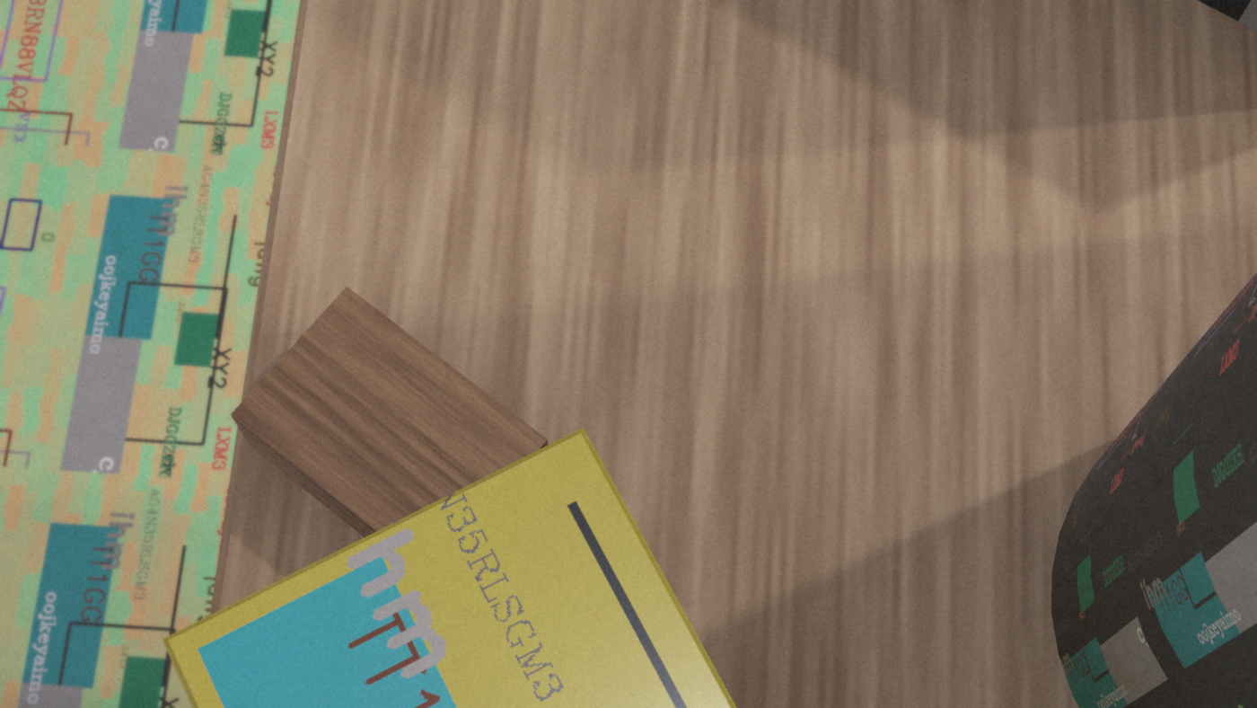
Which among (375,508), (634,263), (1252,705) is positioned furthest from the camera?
(634,263)

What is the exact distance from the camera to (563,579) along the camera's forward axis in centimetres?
24.0

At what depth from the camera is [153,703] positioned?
3.489ft

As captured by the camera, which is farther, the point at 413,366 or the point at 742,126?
the point at 742,126

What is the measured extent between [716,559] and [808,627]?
19mm

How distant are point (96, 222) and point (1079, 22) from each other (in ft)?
3.015

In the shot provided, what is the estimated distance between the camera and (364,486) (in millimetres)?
301

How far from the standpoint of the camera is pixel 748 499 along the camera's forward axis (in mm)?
319

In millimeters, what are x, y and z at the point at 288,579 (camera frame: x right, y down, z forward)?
(-44, 29, 240)

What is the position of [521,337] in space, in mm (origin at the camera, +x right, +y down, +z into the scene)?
(-19, -3, 329)

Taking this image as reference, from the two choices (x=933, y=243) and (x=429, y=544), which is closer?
(x=429, y=544)

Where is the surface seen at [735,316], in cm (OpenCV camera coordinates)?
(1.9, -0.7, 33.0)

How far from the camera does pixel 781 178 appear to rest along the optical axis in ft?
1.114

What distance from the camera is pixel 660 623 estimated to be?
23.8 centimetres

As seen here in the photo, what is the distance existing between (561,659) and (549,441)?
0.291 ft

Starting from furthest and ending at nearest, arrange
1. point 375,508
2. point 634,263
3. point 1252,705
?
point 634,263 → point 375,508 → point 1252,705

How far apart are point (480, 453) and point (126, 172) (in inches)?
36.79

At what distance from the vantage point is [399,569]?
0.790 ft

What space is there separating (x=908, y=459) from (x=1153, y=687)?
6.9cm

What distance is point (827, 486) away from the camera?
1.048ft

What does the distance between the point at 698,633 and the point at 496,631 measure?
0.079 metres

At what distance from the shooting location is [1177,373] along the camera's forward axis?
0.845ft
